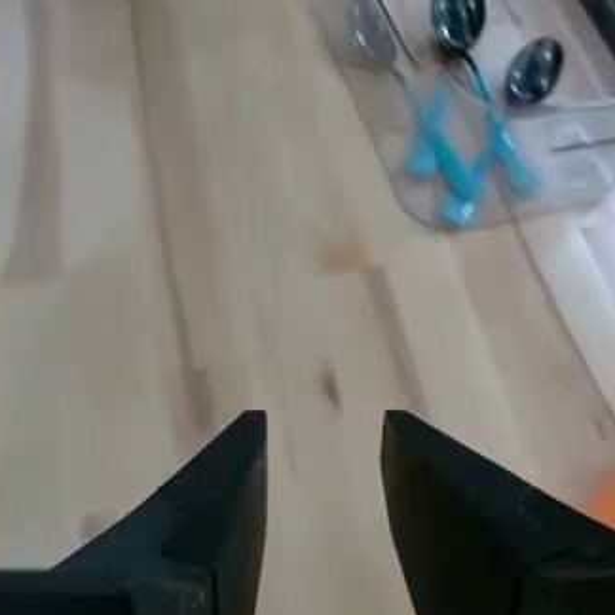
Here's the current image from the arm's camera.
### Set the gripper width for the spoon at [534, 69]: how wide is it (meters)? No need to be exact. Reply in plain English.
The spoon at [534, 69] is approximately 0.04 meters in width.

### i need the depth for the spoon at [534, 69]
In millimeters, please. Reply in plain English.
The camera is separated from the spoon at [534, 69] by 418 millimeters.

